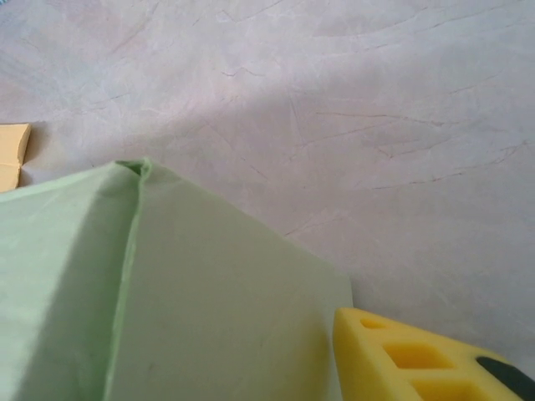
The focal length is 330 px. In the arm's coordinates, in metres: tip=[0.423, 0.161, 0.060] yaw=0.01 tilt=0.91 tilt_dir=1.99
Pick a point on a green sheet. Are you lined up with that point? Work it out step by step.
Green sheet: pixel (145, 291)
Where the gripper would land if lowered straight down: (268, 325)
Gap right in the image: about -0.001 m
Gap up in the image: about 0.005 m
Image right, in the arm's axes = (cos(yaw), sin(yaw)) = (cos(0.01), sin(0.01)) = (1.000, 0.010)
Image up, in the arm's axes = (-sin(yaw), cos(yaw)) = (-0.010, 1.000)
Move = gap right * image right + gap up * image up = -0.001 * (1.000, 0.010) + 0.005 * (-0.010, 1.000) = (-0.001, 0.005) m
Goal = tip + move = (0.423, 0.161) + (-0.001, 0.005) = (0.422, 0.166) m
Distance to move = sqrt((-0.001)^2 + 0.005^2) = 0.005 m
Lined up (within 0.02 m)? 0.005 < 0.02, so yes
